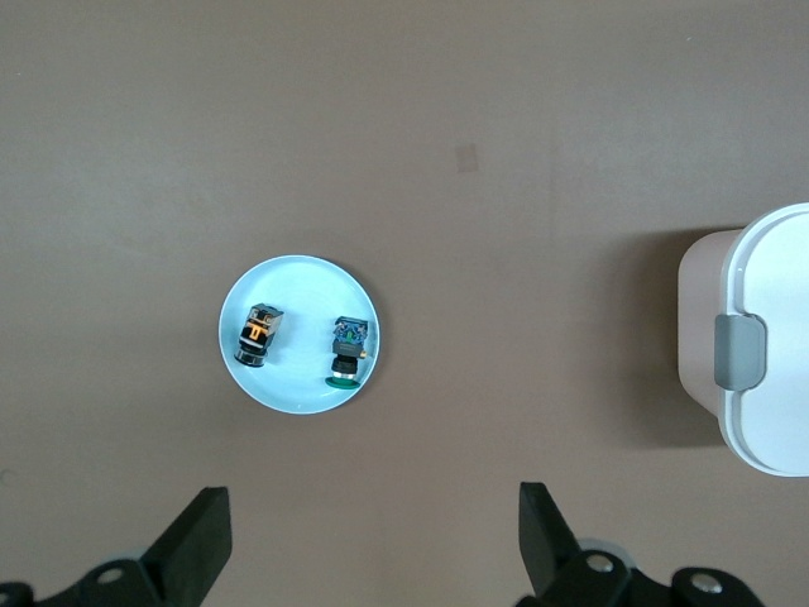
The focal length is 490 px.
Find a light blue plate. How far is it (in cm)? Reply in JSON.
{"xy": [307, 287], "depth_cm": 56.5}
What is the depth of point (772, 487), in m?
0.584
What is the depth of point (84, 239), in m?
0.567
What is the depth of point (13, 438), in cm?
60.7
